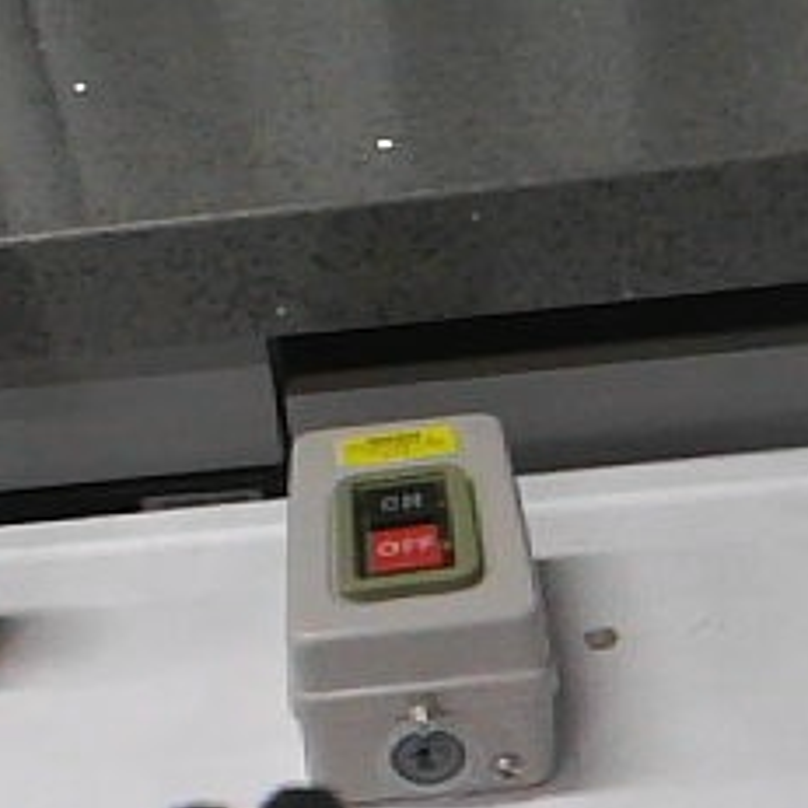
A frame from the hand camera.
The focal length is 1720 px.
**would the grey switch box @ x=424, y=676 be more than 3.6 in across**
Nope

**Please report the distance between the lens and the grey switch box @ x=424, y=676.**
37.5 cm, roughly.

